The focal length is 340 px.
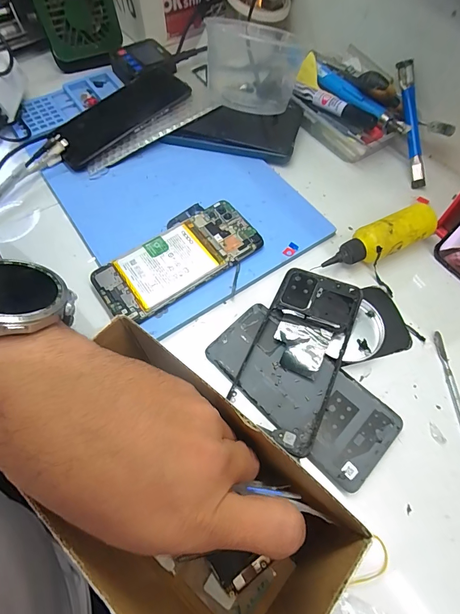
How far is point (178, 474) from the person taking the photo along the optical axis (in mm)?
143

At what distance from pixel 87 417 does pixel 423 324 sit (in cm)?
29.5

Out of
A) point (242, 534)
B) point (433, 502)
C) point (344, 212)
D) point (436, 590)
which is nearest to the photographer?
point (242, 534)

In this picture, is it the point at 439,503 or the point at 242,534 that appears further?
the point at 439,503

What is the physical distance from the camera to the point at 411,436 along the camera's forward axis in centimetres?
27.1

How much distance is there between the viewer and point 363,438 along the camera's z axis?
0.265 metres

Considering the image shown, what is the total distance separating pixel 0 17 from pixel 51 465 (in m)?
0.730

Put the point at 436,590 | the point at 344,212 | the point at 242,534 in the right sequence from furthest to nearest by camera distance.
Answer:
the point at 344,212 > the point at 436,590 > the point at 242,534

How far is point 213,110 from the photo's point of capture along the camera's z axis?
0.400 meters

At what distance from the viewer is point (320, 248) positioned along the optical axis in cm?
35.9

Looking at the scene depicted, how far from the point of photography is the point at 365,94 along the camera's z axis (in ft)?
1.315

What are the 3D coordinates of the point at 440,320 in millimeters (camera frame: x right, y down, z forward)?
(195, 13, 318)

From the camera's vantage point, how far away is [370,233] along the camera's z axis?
0.325 metres

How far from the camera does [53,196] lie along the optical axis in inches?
14.81

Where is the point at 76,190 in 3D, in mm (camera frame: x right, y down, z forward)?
(-171, -130, 383)

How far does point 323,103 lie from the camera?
1.333ft

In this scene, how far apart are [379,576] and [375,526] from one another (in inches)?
1.10

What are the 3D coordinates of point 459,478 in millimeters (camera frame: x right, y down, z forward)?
(172, 129, 258)

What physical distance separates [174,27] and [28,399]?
1.955ft

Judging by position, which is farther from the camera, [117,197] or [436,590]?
[117,197]

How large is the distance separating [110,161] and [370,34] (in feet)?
1.175

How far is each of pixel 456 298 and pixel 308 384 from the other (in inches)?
6.83
